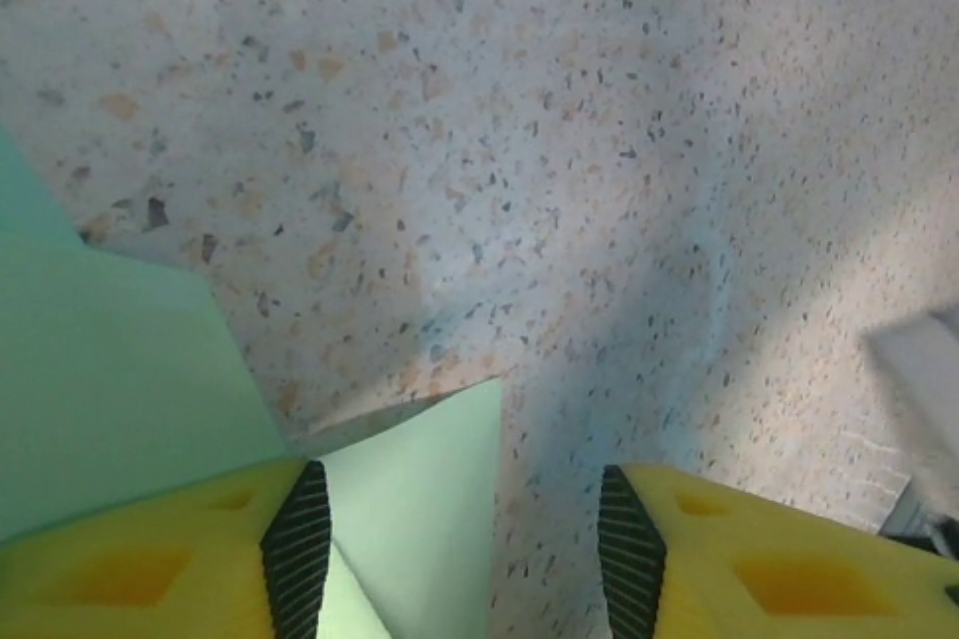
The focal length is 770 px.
distance, fingertips to the green paper near 14,384 - 5cm.
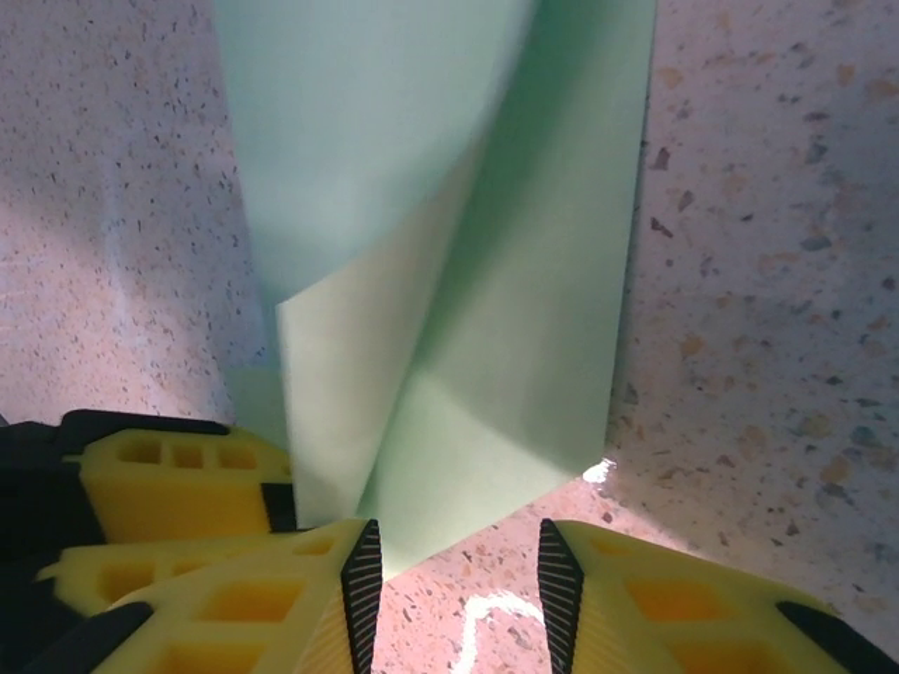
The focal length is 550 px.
distance, fingertips to the paper near 500,400 - 3cm.
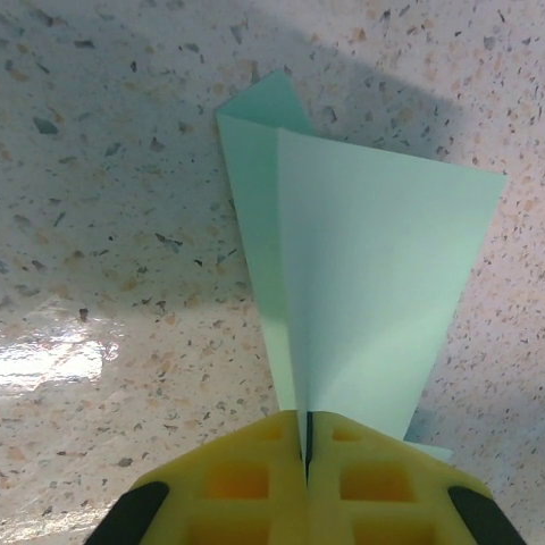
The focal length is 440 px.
distance, fingertips to the paper near 363,237 - 5cm.
